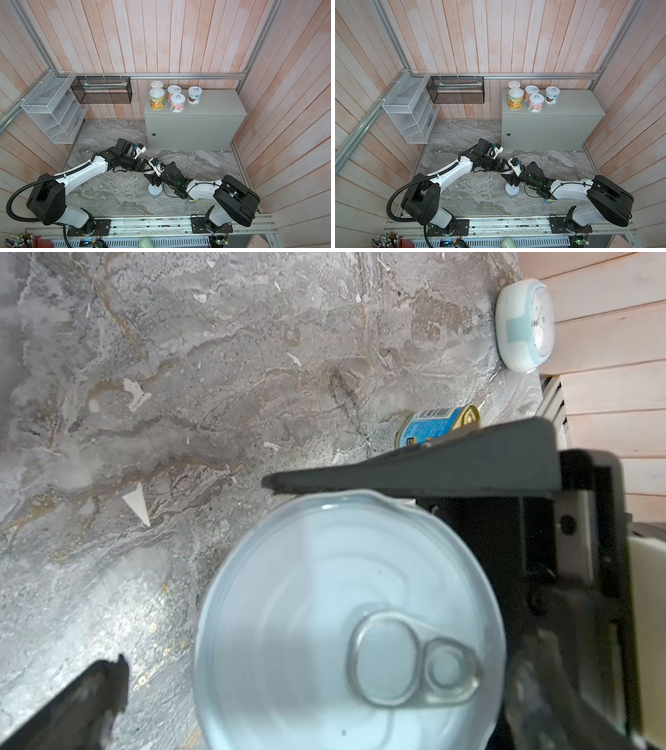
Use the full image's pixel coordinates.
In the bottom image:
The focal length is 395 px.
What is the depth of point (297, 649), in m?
0.094
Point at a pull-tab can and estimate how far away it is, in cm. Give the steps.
Pixel: (344, 637)
Endpoints: (196, 641), (505, 641)
Span in the image = 505 − 196 = 309 px
Physical span ≈ 7.5 cm
Depth = focal length × physical span ÷ span in the image = 395 × 7.5 ÷ 309 = 9.6 cm
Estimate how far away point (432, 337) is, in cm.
36.5
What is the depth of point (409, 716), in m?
0.096
